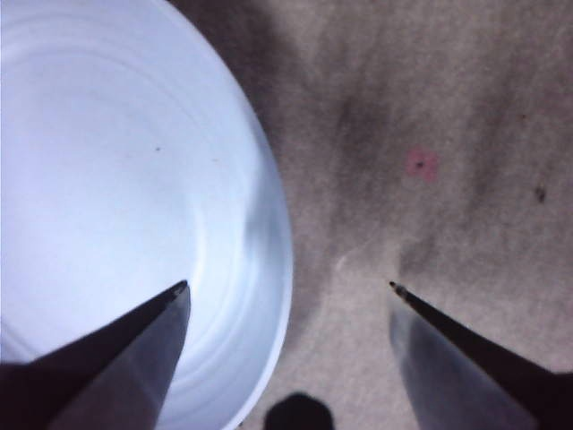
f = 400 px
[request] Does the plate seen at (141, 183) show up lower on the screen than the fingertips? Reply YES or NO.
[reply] NO.
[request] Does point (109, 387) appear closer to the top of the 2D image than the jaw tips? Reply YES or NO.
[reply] NO.
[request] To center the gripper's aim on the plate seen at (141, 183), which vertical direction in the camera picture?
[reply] The gripper should go up.
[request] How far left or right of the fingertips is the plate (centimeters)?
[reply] 6.4 cm to the left, approximately.
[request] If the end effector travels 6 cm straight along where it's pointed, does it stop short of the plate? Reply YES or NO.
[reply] NO.
